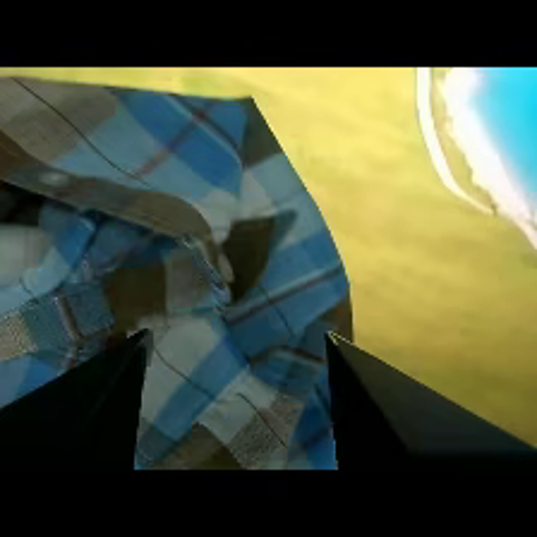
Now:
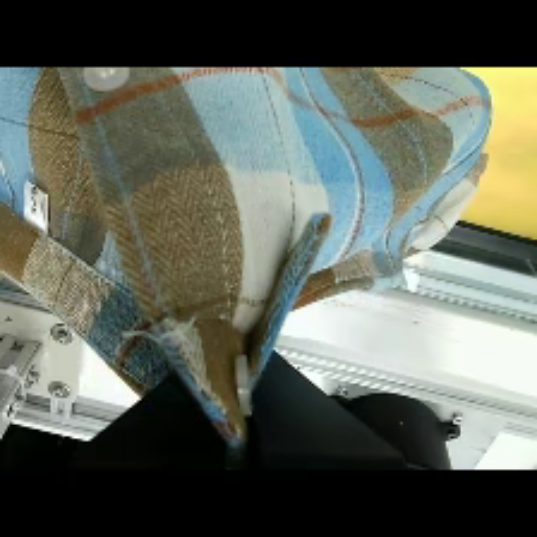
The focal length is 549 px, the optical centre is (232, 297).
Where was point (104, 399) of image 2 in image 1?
out of view
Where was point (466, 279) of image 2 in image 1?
out of view
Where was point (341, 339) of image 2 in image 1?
out of view
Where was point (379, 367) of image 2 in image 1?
out of view
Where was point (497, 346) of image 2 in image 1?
out of view
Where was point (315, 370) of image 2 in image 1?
out of view
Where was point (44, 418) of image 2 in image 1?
out of view
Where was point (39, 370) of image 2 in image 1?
out of view
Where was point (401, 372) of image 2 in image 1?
out of view
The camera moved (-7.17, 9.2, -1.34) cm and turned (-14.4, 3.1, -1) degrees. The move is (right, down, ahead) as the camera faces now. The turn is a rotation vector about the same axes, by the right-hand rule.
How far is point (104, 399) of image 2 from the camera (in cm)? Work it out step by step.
Match in image 1: out of view, so can't triangulate
Depth ~ 52.9 cm
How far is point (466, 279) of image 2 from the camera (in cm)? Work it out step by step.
Match in image 1: out of view, so can't triangulate
Depth ~ 41.9 cm
